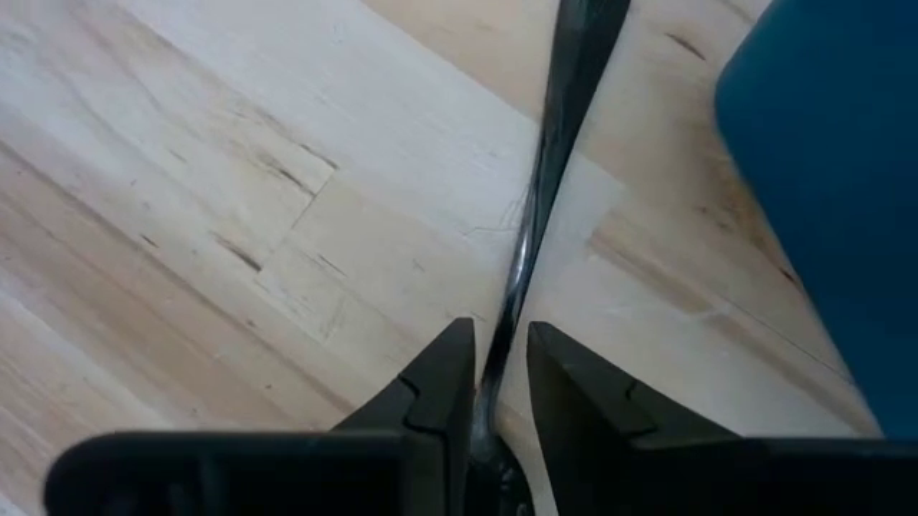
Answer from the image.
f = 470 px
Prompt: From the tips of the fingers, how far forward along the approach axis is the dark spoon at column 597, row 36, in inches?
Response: ~2.2 inches.

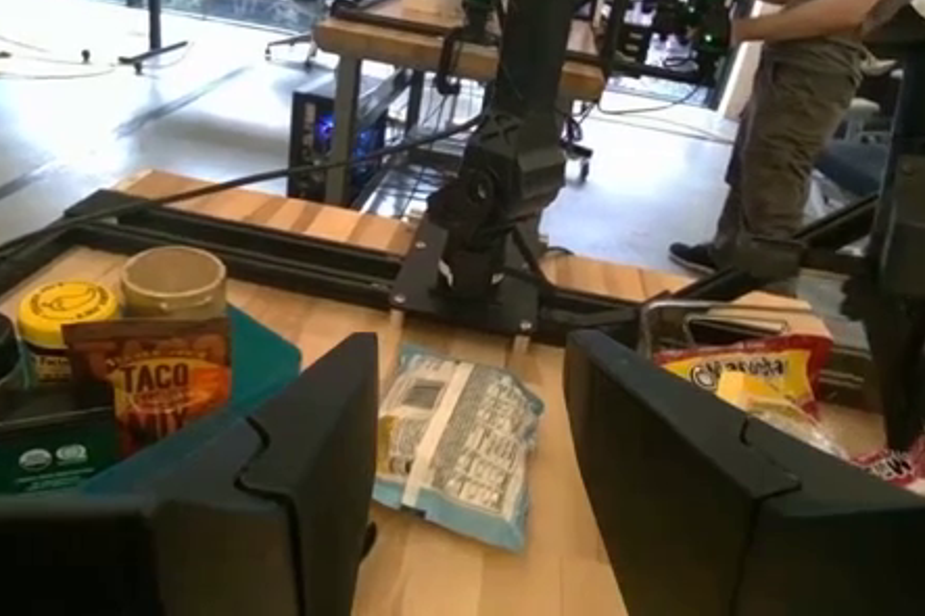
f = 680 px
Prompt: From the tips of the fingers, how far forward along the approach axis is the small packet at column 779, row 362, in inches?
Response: ~12.2 inches.

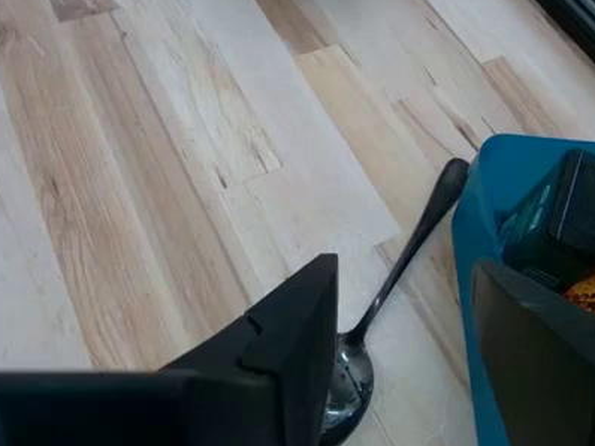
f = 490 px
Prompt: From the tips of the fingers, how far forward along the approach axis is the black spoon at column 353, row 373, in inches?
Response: ~3.6 inches.

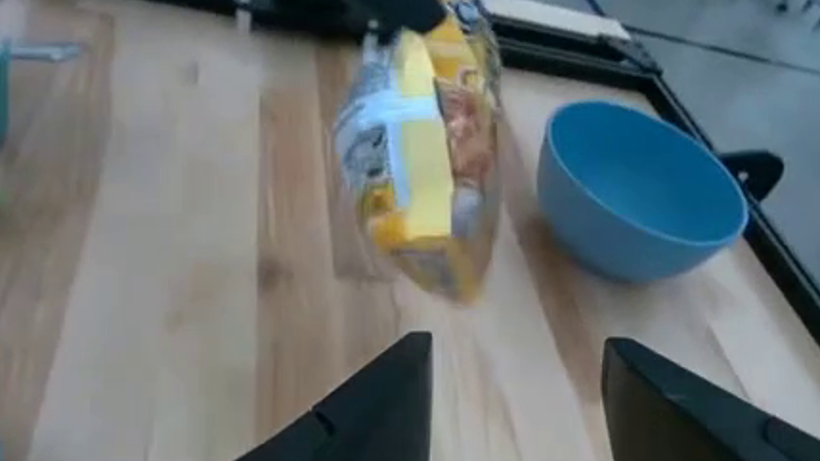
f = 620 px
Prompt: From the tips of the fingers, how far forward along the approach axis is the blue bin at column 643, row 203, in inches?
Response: ~14.8 inches.

